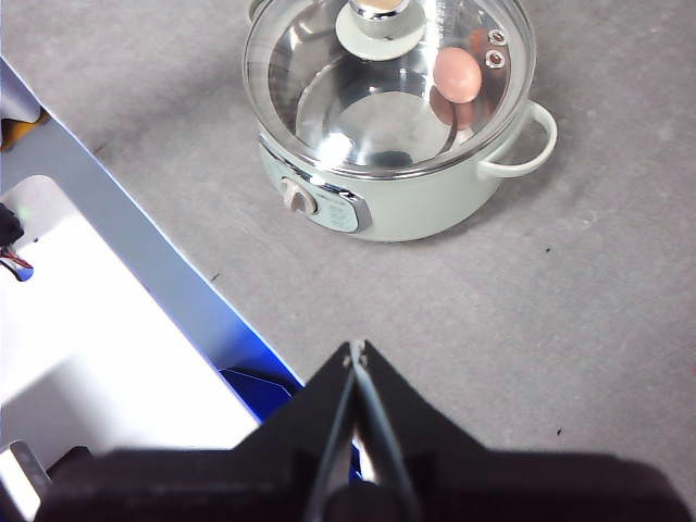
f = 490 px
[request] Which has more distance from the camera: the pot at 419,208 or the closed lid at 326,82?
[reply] the closed lid
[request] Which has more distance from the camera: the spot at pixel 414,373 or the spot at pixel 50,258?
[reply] the spot at pixel 50,258
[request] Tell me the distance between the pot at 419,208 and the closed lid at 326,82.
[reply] ~19.8 centimetres
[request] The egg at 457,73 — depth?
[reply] ~45.3 centimetres
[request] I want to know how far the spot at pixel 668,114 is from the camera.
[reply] ~51.7 centimetres
